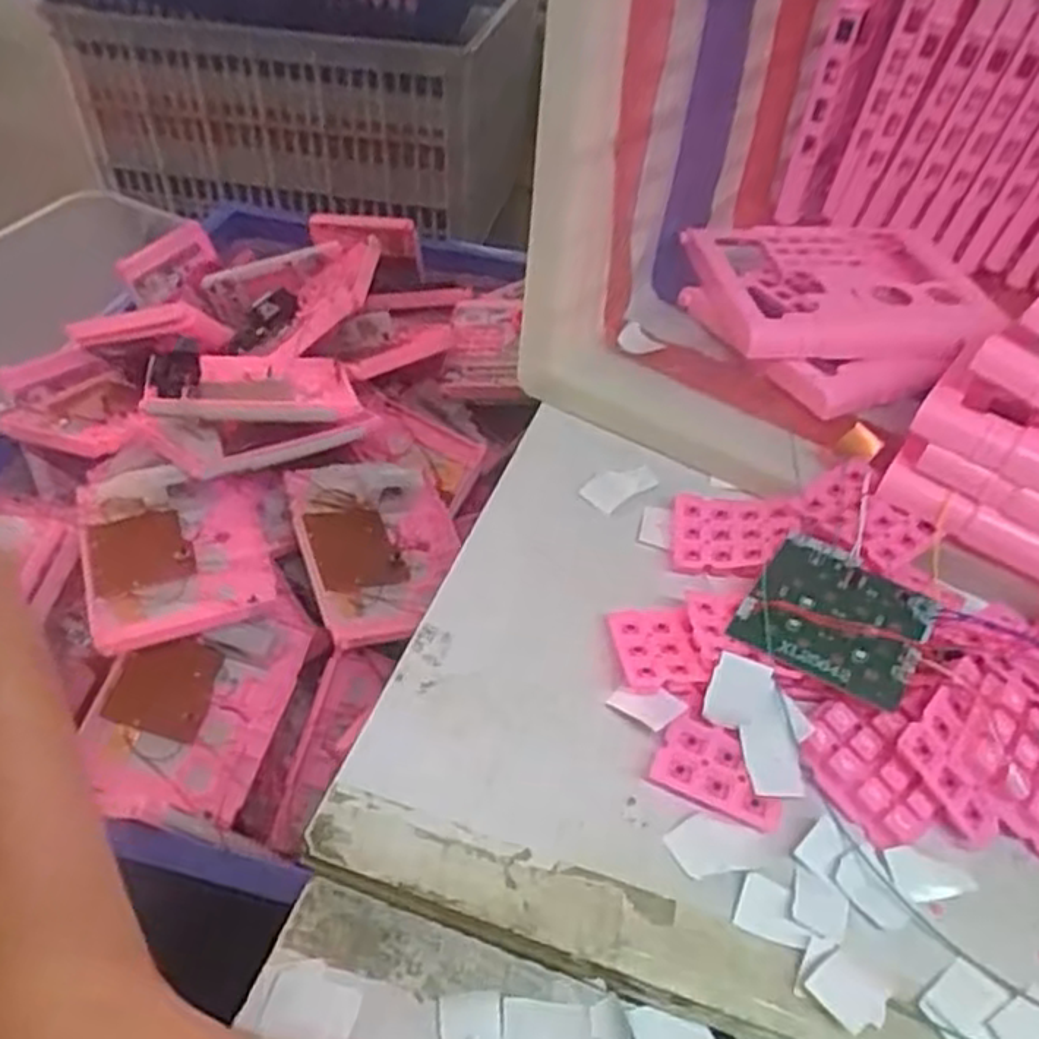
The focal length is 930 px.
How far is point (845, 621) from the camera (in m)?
0.394
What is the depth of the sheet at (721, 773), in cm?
36.2
